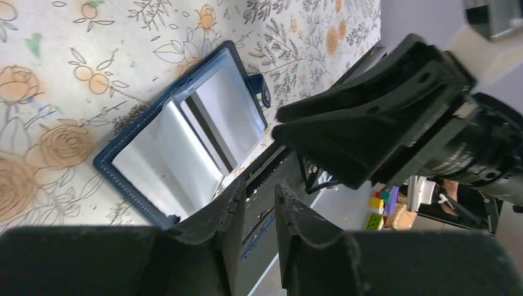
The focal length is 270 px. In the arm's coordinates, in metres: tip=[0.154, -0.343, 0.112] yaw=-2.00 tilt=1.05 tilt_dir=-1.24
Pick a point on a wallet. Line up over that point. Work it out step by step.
Wallet: pixel (166, 161)
Going straight down, the gripper lands at: (172, 159)
Error right in the image ≈ -0.006 m
Error up in the image ≈ -0.001 m
Image right, in the arm's axes = (cos(yaw), sin(yaw)) = (cos(-2.00), sin(-2.00)) = (-0.416, -0.909)
Image up, in the arm's axes = (-sin(yaw), cos(yaw)) = (0.909, -0.416)
Move = error right × image right + error up × image up = -0.006 × (-0.416, -0.909) + (-0.001) × (0.909, -0.416) = (0.002, 0.006) m
New position = tip + move = (0.154, -0.343) + (0.002, 0.006) = (0.156, -0.337) m
Distance to move = √(0.002² + 0.006²) = 0.006 m
Lined up before the move (within 0.02 m)? 0.006 < 0.02, so yes
